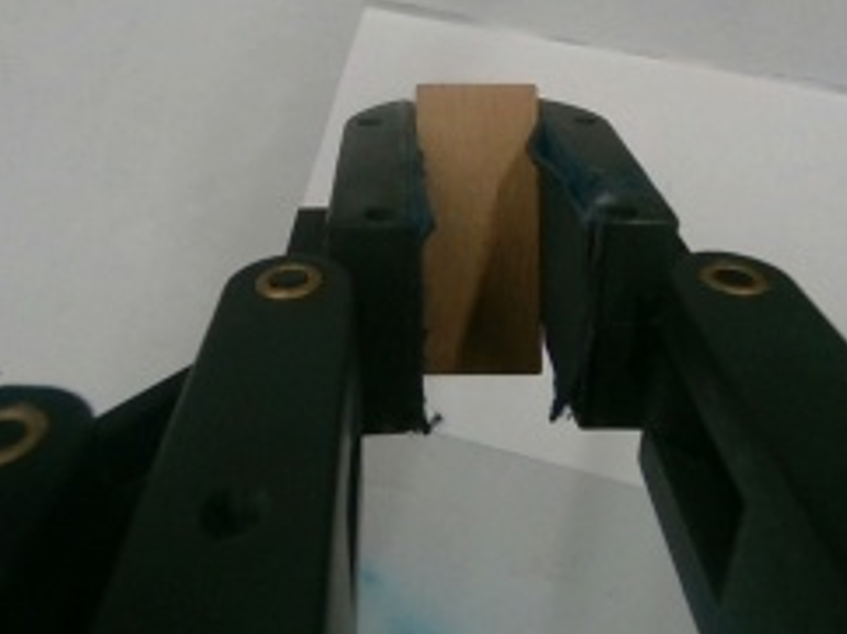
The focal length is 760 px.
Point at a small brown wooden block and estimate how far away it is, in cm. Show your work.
Position in the image: (481, 225)
Opposite edges: (477, 85), (477, 373)
Apparent span = 373 − 85 = 288 px
True span ≈ 3.9 cm
Distance = focal length × true span ÷ apparent span = 760 × 3.9 ÷ 288 = 10.3 cm
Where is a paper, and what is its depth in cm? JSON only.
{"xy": [740, 173], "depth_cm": 18.6}
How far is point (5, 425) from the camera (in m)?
0.061
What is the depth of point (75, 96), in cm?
21.1
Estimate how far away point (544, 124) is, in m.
0.104
